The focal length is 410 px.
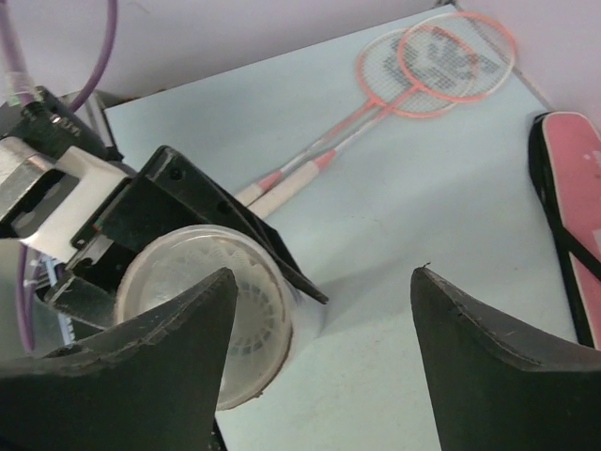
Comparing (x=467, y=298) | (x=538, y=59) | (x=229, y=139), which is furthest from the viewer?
(x=538, y=59)

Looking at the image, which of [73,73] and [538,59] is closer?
[73,73]

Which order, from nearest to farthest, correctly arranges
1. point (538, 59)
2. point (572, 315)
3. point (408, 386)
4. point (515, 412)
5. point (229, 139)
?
point (515, 412) < point (408, 386) < point (572, 315) < point (229, 139) < point (538, 59)

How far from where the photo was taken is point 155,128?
668 mm

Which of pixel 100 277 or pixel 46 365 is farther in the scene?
pixel 100 277

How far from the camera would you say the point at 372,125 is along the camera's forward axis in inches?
26.44

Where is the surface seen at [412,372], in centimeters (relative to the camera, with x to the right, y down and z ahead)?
(14.4, 18.8, 51.0)

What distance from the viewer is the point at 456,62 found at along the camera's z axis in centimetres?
73.0

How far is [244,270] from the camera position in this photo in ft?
0.52

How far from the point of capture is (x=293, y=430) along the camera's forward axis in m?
0.48

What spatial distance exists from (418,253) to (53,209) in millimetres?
473

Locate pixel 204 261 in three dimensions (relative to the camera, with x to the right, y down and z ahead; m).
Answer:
(-0.037, 0.014, 0.161)

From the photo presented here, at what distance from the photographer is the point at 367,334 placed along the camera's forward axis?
53.0 centimetres

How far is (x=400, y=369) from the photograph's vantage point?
0.51 meters

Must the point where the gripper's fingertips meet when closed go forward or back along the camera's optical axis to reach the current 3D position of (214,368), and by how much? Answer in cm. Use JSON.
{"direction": "back", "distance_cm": 2.6}

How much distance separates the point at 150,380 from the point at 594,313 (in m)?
0.63

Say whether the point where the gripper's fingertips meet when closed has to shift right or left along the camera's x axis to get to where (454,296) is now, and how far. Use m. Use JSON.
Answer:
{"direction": "right", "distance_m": 0.034}

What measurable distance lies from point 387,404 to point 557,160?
467mm

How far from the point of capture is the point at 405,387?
19.74 inches

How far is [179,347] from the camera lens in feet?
0.31

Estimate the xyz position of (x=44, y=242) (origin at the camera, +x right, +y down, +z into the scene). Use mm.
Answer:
(-135, 9, 220)

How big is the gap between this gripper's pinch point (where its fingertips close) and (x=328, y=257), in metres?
0.43

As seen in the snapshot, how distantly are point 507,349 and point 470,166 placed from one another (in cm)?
63.1

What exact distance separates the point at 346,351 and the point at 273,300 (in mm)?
397

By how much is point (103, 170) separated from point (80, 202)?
2.1 cm

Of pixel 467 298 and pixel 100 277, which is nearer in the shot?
pixel 467 298

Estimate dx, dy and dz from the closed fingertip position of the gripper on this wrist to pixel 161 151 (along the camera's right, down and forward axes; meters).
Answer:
(-0.083, -0.059, 0.077)
